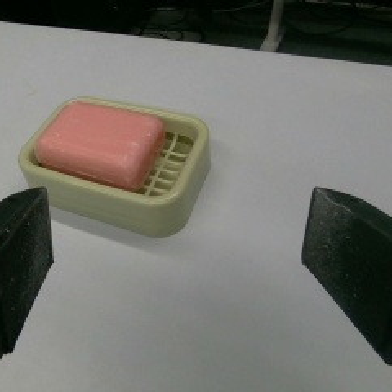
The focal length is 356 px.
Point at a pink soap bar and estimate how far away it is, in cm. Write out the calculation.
Position in the image: (100, 144)
Endpoints: (47, 129), (156, 156)
Apparent size = √((156 − 47)² + (156 − 129)²) = 112 px
Physical size ≈ 7.6 cm
Distance from the camera = focal length × physical size / apparent size = 356 × 7.6 / 112 = 24.2 cm
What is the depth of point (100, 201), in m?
0.23
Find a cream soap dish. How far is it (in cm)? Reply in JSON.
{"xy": [173, 203], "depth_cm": 21.2}
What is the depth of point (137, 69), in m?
0.35
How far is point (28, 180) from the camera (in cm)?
24.6
